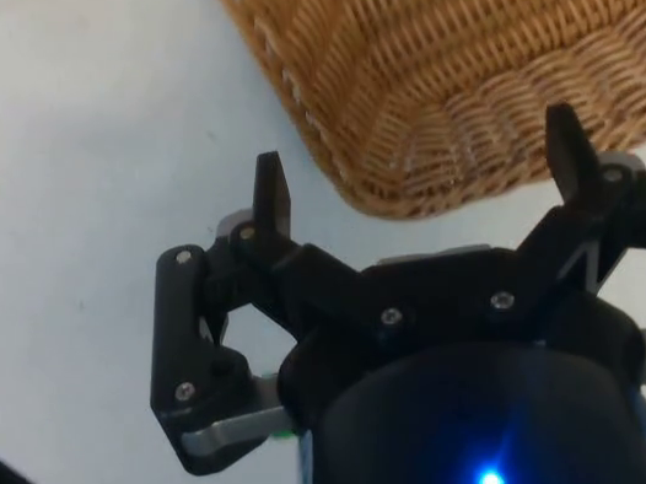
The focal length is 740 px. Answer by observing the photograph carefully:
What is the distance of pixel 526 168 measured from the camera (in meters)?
0.335

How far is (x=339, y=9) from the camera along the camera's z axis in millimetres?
333

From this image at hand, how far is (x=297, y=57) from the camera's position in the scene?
0.308 m

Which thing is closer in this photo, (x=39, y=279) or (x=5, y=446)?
(x=39, y=279)

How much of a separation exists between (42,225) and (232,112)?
0.143 meters

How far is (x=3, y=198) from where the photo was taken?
1.409 feet

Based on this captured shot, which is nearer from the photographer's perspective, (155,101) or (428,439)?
(428,439)

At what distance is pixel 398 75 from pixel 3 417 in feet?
1.371

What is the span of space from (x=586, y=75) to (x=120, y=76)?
8.74 inches

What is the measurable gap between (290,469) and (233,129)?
0.342 metres

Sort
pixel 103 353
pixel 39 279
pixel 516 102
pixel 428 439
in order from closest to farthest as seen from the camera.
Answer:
pixel 428 439 < pixel 516 102 < pixel 39 279 < pixel 103 353

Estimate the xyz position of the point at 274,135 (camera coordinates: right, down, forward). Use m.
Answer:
(-0.026, -0.056, 0.397)

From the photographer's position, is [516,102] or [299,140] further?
[299,140]

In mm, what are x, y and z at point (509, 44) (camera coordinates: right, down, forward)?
(86, -91, 348)

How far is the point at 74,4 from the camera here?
1.148 ft

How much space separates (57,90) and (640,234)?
0.302 metres

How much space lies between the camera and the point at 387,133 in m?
0.358

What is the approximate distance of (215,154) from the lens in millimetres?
406

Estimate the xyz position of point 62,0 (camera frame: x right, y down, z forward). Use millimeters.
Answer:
(-120, -111, 349)

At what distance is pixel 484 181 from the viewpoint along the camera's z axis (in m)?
0.338

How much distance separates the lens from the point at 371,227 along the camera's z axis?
440 mm

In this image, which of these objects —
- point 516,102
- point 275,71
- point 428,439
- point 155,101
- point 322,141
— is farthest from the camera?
point 155,101

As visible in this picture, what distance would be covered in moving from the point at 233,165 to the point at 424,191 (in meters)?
0.116
